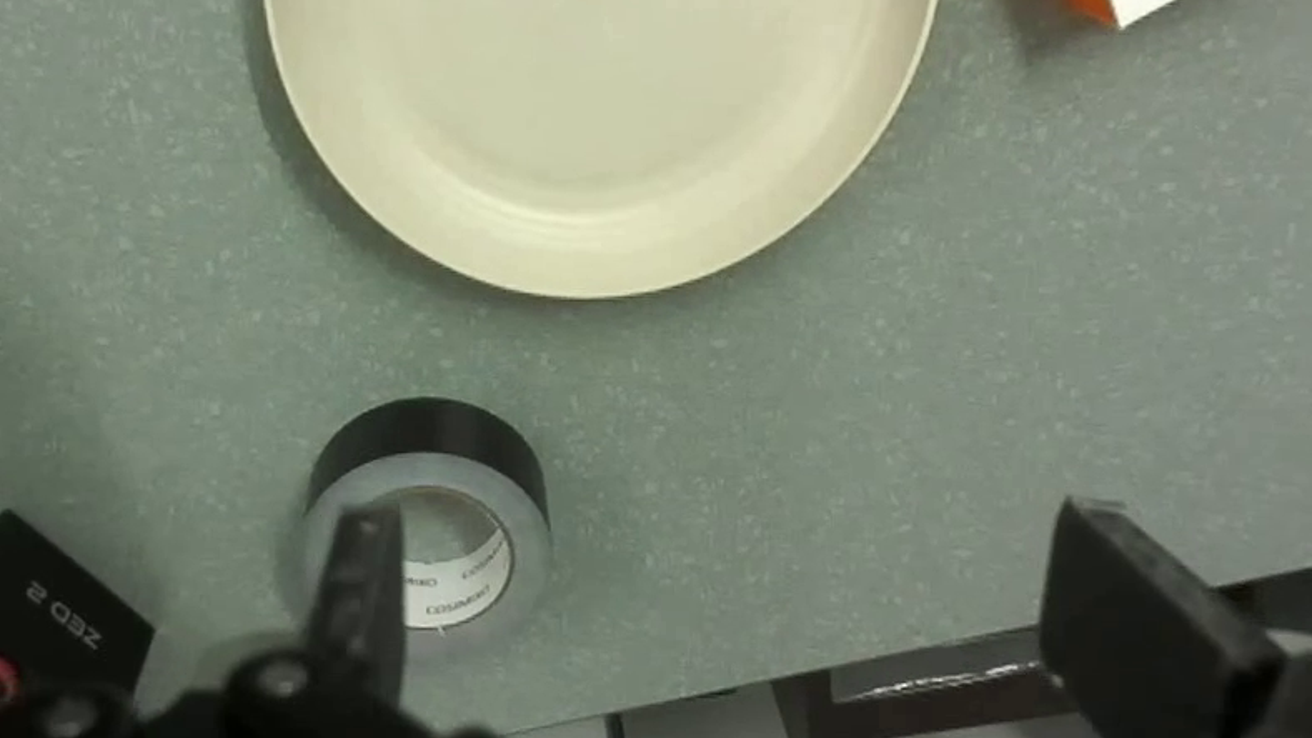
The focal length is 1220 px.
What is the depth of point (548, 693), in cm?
66.4
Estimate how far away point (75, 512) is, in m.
0.607
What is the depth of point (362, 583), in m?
0.136
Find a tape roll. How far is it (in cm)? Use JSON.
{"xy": [432, 455], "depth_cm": 53.1}
